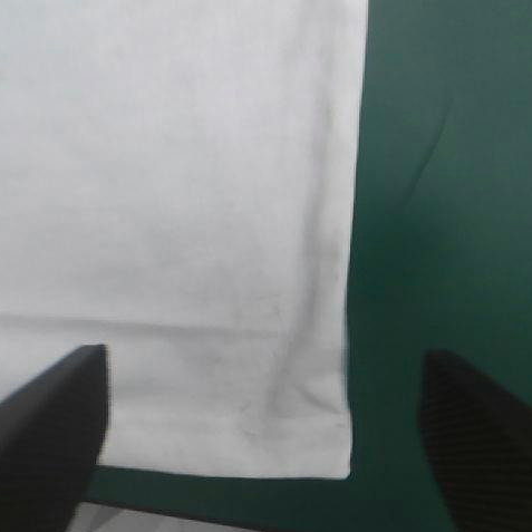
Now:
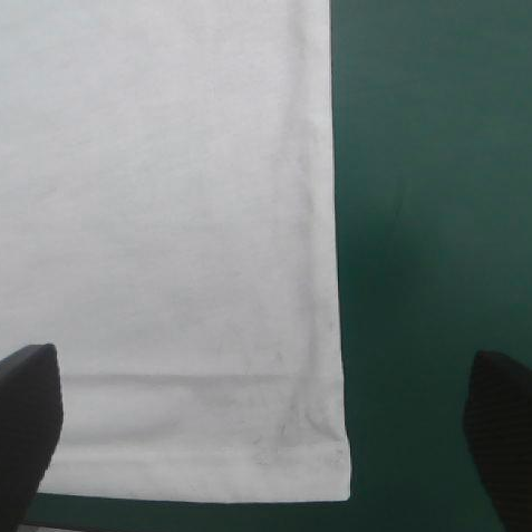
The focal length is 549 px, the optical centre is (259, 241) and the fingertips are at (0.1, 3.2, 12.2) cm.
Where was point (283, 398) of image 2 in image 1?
[277, 359]
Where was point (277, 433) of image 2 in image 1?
[268, 399]
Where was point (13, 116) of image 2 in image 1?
out of view
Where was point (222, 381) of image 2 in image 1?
[207, 335]
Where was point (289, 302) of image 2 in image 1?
[291, 244]
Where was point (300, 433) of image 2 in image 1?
[294, 401]
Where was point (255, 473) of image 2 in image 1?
[241, 444]
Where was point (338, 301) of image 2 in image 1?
[349, 252]
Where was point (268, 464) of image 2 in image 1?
[256, 434]
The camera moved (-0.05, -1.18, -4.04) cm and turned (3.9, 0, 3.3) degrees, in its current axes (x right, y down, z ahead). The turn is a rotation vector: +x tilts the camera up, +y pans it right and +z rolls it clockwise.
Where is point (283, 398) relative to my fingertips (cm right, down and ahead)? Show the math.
Same point in image 1: (277, 359)
Lens distortion: small
With the camera's turn undone = (277, 359) rotated by (-3.9, 0, -3.3) degrees = (285, 397)
Disparity in x = 285 - 283 = 2 px, too small to triangulate
Estimated depth: about 22.5 cm
Right of the camera = (x - centre x) * depth / focal length = (283 - 259) * 22.5 / 549 = 1.0 cm
Down from the camera = (y - centre y) * depth / focal length = (398 - 241) * 22.5 / 549 = 6.4 cm
From the fingertips = (right, down, depth) - fingertips = (1.0, 6.4, 22.5) - (0.1, 3.2, 12.2) = (0.9, 3.2, 10.3) cm
Would closing now pinch that exact spot? no
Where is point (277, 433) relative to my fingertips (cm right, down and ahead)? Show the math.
Same point in image 1: (268, 399)
Lens distortion: small
With the camera's turn undone = (268, 399) rotated by (-3.9, 0, -3.3) degrees = (279, 440)
Disparity in y = 440 - 433 = 7 px, too small to triangulate
Estimated depth: about 22.6 cm
Right of the camera = (x - centre x) * depth / focal length = (277 - 259) * 22.6 / 549 = 0.7 cm
Down from the camera = (y - centre y) * depth / focal length = (433 - 241) * 22.6 / 549 = 7.9 cm
From the fingertips = (right, down, depth) - fingertips = (0.7, 7.9, 22.6) - (0.1, 3.2, 12.2) = (0.6, 4.7, 10.4) cm
Would closing now pinch that exact spot? no
